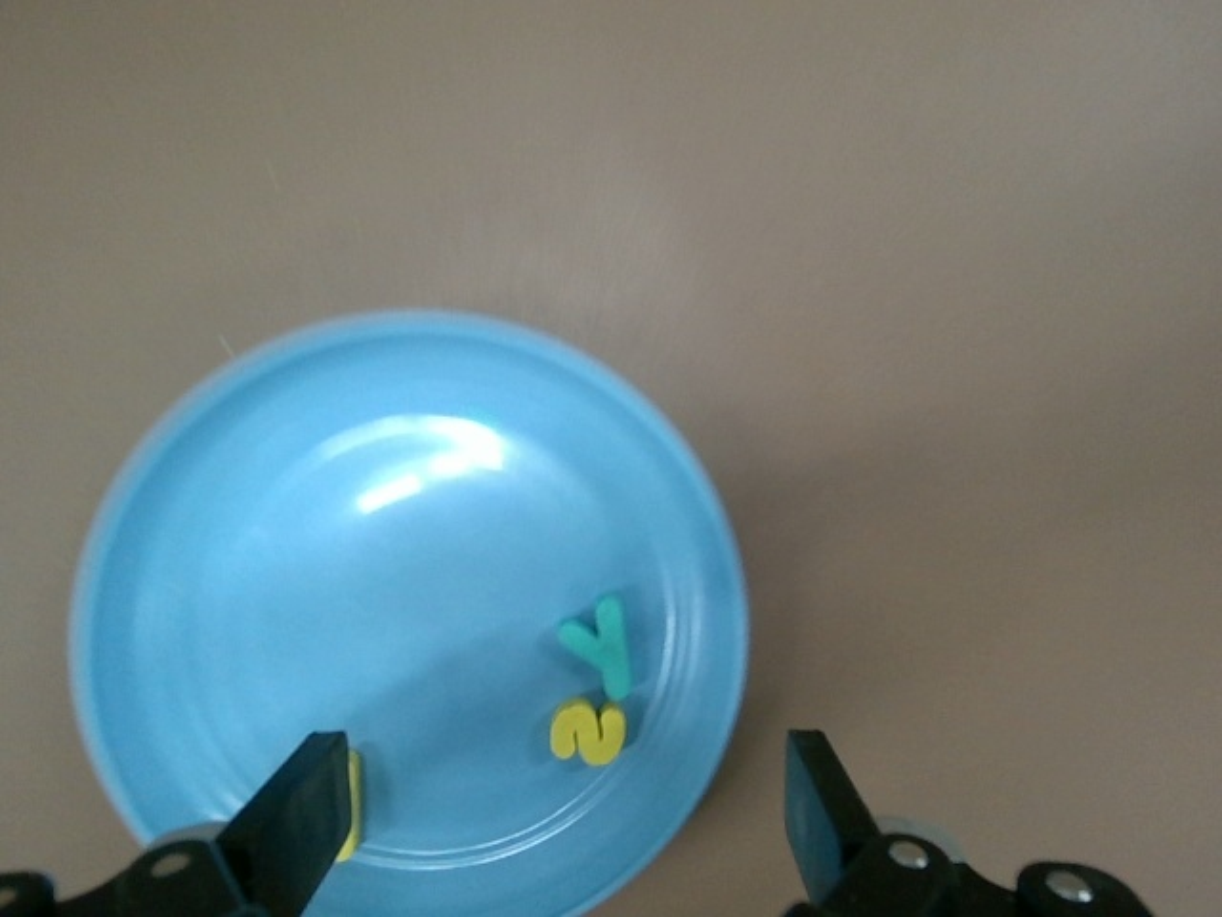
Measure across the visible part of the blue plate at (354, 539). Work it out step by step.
True size ≈ 19.8 cm
Edge pixels: (73, 615), (745, 615)
Size in pixels = 745 - 73 = 672 px
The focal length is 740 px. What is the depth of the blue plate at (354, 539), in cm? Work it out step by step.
Depth = focal length × true size / size in pixels = 740 × 19.8 / 672 = 21.8 cm
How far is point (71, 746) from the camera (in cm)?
23.2
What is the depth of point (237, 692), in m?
0.228
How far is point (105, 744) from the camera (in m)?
0.209
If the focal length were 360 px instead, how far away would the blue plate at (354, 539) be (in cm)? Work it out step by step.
Depth = focal length × true size / size in pixels = 360 × 19.8 / 672 = 10.6 cm
